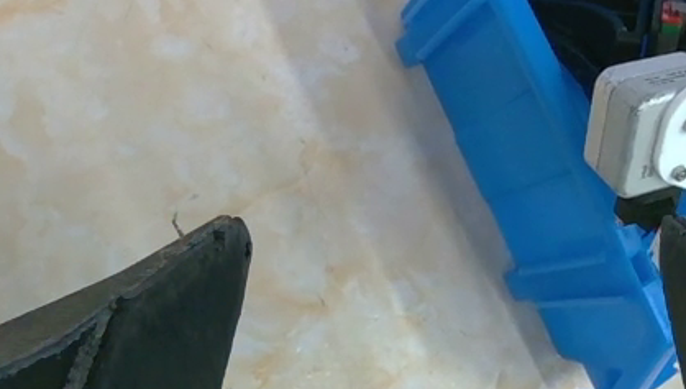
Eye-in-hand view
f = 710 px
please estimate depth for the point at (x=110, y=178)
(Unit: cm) 33.7
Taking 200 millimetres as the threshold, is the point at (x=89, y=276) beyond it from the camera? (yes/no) yes
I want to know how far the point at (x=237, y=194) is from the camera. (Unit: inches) 13.7
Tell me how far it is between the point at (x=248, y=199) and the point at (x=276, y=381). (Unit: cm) 8.5
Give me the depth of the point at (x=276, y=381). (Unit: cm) 33.9
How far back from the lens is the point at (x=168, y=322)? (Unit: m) 0.115
